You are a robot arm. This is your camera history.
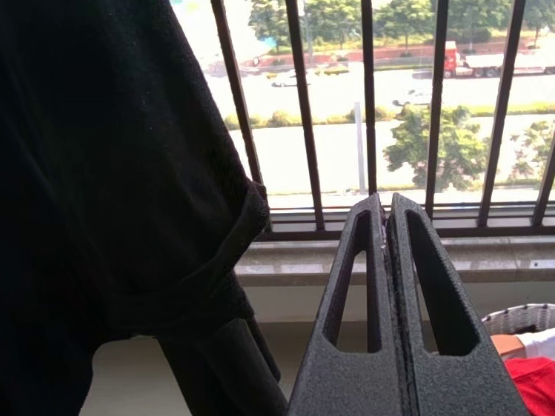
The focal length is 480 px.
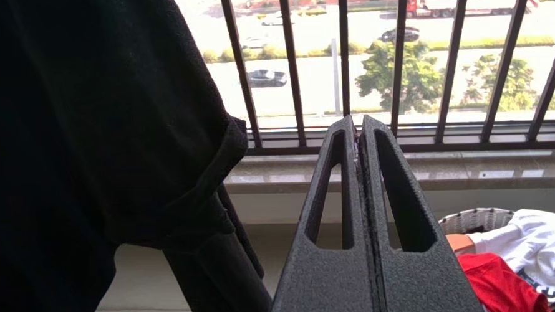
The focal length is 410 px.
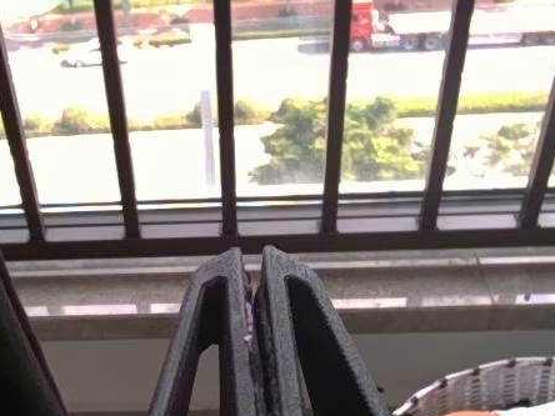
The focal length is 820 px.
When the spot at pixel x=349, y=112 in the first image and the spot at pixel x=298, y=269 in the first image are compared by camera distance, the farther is the spot at pixel x=298, y=269 in the first image.
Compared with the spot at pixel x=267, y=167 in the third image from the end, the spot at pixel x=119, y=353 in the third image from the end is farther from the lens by 0.272 m.
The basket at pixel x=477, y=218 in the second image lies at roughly 0.906 m from the camera.
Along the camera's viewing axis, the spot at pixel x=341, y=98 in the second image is 1.042 m out.
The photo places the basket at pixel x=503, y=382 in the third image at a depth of 0.882 m.
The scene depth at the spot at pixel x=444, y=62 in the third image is 0.950 m.
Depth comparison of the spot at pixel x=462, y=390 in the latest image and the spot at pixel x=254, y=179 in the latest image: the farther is the spot at pixel x=254, y=179 in the latest image.
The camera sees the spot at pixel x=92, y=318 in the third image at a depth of 1.007 m.
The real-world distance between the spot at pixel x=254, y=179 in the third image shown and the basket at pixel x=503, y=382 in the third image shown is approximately 0.395 m.
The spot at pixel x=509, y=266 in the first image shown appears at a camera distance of 1.025 m.
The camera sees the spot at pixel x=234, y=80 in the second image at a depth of 1.067 m.
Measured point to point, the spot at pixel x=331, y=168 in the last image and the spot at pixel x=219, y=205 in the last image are 0.161 m apart.
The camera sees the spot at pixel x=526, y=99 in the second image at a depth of 1.001 m.
